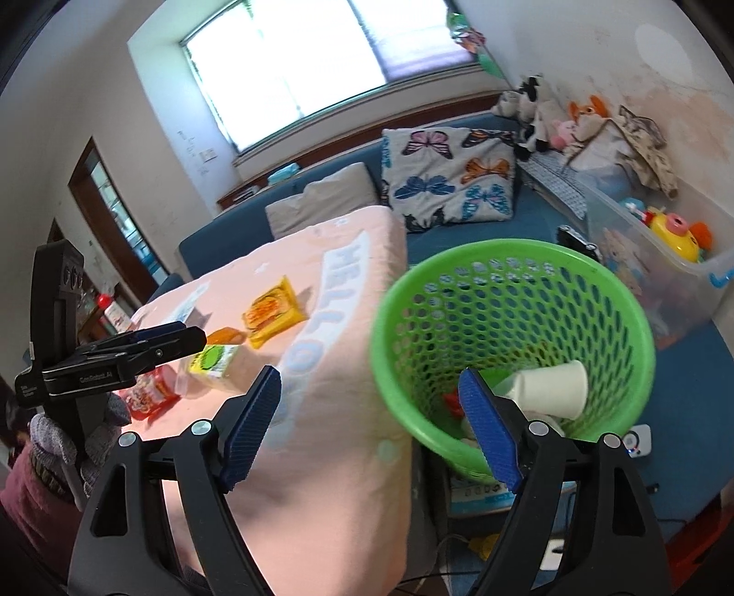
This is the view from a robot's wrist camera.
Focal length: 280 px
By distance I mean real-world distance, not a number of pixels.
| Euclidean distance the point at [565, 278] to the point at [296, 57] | 225.8 cm |
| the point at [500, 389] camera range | 34.2 cm |
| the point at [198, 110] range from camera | 156.5 cm |
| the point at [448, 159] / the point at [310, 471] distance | 116.5 cm |
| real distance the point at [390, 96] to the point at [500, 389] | 194.0 cm |
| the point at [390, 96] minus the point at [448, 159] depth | 53.5 cm |
